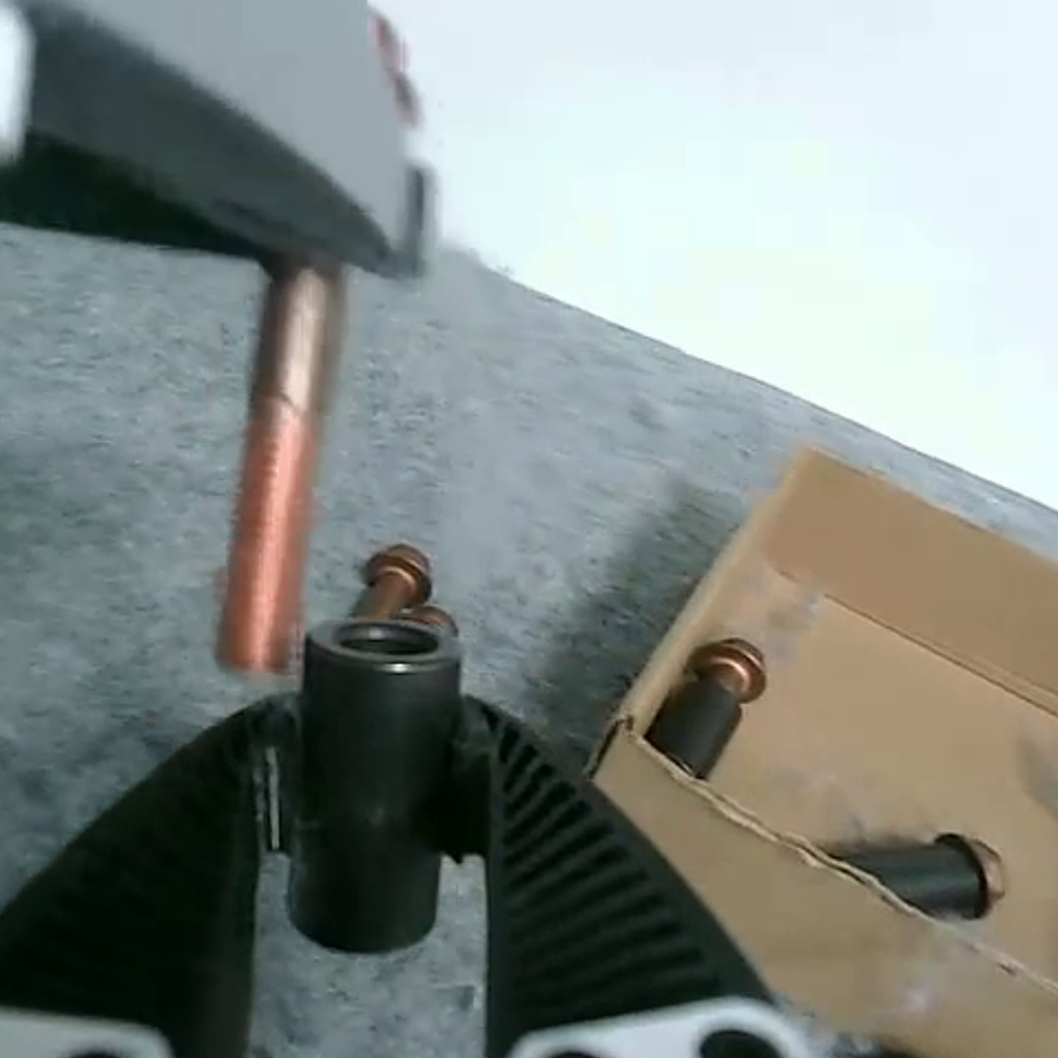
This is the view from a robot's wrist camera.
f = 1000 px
Estimate the physical length of the tilted bolt from the picture. (Unit: cm) A rough figure will do. Answer in a sentence. -> The longest visible dimension of the tilted bolt is 5cm.
Camera-to-sleeve range in cm? A rough figure will do. Answer in a sentence. -> In this image, the depth of the sleeve is roughly 11cm.
Please tell me the depth of the tilted bolt as seen from the camera. (Unit: cm) A rough figure will do. Answer in a sentence. -> The estimated depth of the tilted bolt from the camera is 11cm.
